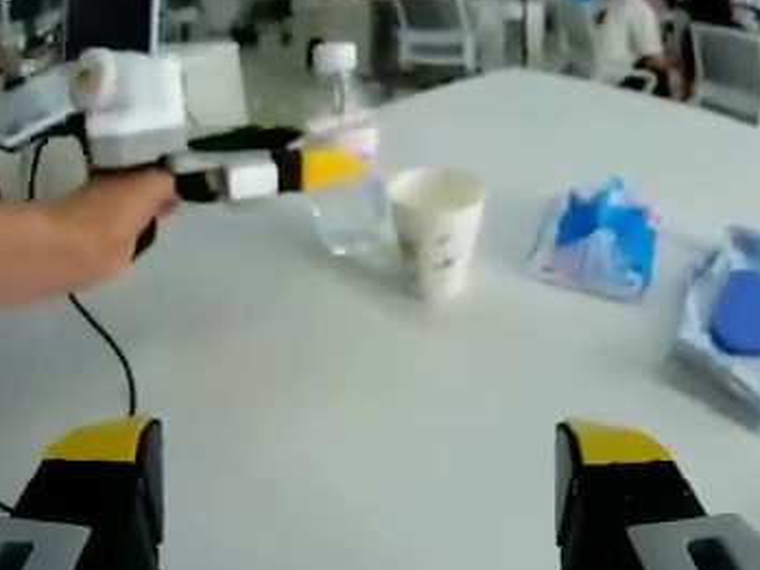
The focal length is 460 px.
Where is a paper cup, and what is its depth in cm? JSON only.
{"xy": [440, 221], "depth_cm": 30.2}
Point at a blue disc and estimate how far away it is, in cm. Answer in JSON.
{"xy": [745, 298], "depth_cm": 27.1}
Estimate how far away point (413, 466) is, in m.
0.22
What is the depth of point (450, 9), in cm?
250.1
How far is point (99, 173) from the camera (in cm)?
26.8
